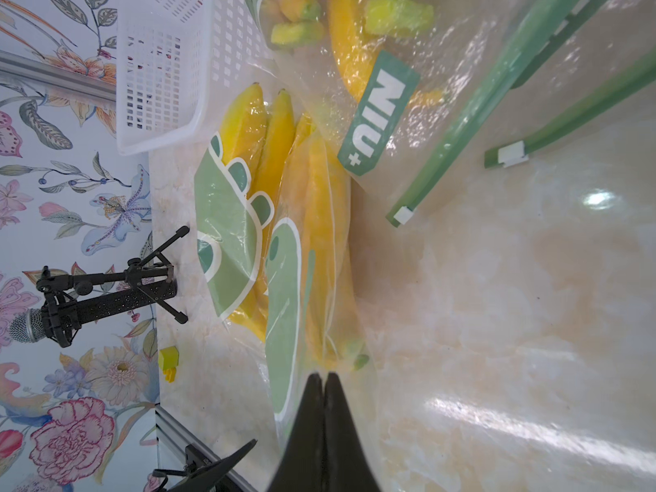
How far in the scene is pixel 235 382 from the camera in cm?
43.3

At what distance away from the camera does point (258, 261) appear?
225mm

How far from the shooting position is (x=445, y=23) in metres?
0.13

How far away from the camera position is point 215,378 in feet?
1.58

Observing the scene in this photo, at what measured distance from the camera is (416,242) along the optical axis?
0.737ft

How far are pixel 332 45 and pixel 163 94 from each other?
1.446 feet

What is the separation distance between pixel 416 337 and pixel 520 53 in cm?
18.6

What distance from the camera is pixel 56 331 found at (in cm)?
45.0

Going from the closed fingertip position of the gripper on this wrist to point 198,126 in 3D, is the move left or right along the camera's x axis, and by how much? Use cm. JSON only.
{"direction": "left", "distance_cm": 12.3}

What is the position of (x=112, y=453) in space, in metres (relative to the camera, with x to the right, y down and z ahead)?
(-0.505, 0.454, 0.665)

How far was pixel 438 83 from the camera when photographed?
5.29 inches

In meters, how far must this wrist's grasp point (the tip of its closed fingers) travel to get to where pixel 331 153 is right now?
0.13

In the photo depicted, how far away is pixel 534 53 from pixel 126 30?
0.59 metres

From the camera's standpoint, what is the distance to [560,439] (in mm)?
170

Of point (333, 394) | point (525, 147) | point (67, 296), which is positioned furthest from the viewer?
point (67, 296)

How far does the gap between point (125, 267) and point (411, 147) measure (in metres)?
0.76

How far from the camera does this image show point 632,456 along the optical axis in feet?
0.49

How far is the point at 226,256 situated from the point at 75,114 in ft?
2.31

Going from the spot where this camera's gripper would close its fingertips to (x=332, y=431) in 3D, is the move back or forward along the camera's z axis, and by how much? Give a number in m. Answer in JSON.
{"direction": "back", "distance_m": 0.027}

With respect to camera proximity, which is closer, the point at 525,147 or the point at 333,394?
the point at 333,394

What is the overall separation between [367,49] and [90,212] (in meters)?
0.75

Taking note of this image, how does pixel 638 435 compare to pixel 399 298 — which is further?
pixel 399 298

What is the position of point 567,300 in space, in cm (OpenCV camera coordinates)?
(14.2, 3.0, 16.4)

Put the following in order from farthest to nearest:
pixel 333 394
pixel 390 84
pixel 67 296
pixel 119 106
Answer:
pixel 67 296, pixel 119 106, pixel 390 84, pixel 333 394

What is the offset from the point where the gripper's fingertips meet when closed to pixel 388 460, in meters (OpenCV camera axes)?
(0.053, 0.131, 0.156)

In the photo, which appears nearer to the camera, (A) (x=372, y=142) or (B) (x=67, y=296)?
(A) (x=372, y=142)

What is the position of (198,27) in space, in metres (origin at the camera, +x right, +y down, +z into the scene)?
(-0.221, -0.349, 0.458)
